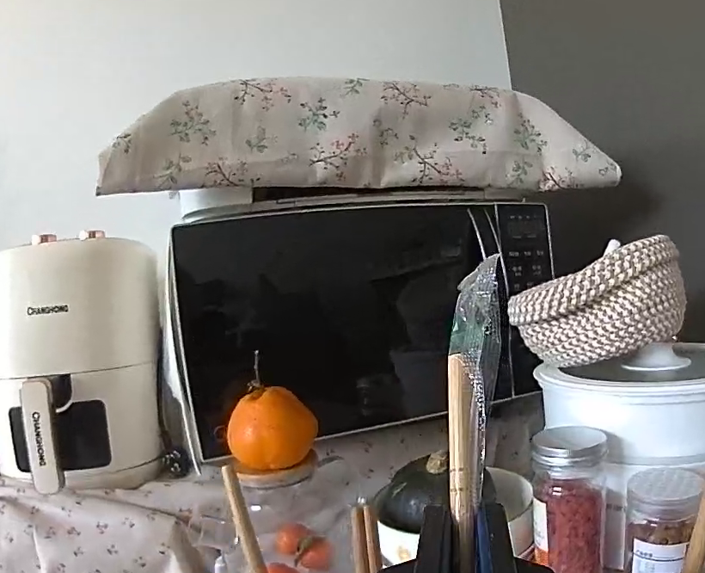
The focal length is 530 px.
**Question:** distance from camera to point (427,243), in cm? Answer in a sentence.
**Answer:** Judging by eye, point (427,243) is 58.6 cm from the camera.

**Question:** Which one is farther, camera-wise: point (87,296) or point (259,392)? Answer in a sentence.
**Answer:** Of point (87,296) and point (259,392), the one farther from the camera is point (87,296).

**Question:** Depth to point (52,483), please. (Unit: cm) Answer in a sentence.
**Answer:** Looking through the camera, point (52,483) is about 45.5 cm away.

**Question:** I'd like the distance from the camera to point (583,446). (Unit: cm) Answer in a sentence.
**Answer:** The distance between the lens and point (583,446) is 33.6 cm.

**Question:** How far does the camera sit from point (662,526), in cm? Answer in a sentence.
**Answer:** In this image, the depth of point (662,526) is roughly 27.8 cm.

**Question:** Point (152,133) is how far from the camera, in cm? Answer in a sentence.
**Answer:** Point (152,133) appears at a camera distance of 47.0 cm.

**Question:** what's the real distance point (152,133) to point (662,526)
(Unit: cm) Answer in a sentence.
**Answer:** A string stretched from point (152,133) to point (662,526) would measure 53.5 cm.

